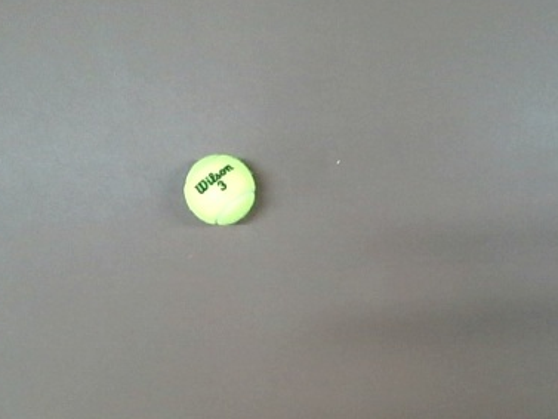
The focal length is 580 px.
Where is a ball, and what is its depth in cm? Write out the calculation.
Pixel: (219, 190)
Edge pixels: (184, 190), (256, 190)
Apparent size = 256 - 184 = 72 px
Real size: about 6.9 cm
Depth = focal length * real size / apparent size = 580 * 6.9 / 72 = 55.6 cm
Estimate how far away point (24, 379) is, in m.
0.635
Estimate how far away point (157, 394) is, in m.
0.638
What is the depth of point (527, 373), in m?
0.633
